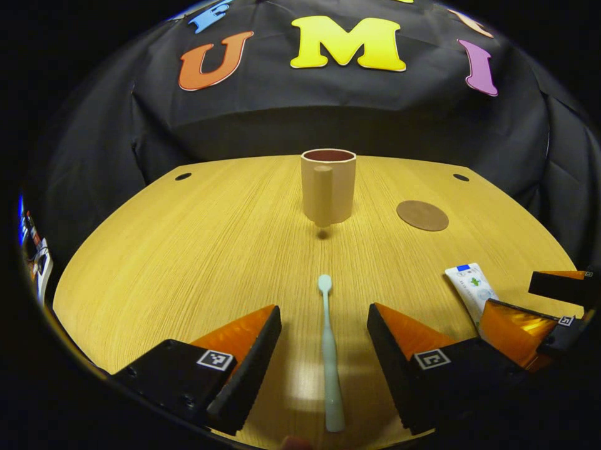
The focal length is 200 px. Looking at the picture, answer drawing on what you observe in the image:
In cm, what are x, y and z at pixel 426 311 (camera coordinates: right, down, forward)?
(11.9, 9.6, 14.8)

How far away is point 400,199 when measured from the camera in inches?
12.74

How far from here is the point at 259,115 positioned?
49.9 cm

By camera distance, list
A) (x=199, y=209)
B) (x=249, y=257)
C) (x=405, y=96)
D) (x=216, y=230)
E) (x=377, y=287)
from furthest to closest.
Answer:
(x=405, y=96), (x=199, y=209), (x=216, y=230), (x=249, y=257), (x=377, y=287)

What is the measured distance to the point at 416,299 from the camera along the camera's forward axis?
6.35 inches

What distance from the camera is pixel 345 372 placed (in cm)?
11.4

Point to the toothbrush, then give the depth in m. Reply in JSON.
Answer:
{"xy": [328, 350], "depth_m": 0.129}

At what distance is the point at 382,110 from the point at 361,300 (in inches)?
22.05

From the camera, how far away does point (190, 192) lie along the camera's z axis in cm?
40.8

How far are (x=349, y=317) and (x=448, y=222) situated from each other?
9.45 inches

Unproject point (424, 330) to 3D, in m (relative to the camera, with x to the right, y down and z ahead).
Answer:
(0.072, 0.073, 0.087)

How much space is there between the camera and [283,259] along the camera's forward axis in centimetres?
22.6

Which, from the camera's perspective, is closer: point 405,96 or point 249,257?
point 249,257

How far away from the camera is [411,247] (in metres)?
0.223

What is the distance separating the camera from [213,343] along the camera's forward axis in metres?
0.087

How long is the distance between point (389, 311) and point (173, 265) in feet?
0.832

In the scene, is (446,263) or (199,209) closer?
(446,263)

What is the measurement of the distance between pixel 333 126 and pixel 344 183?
372 mm
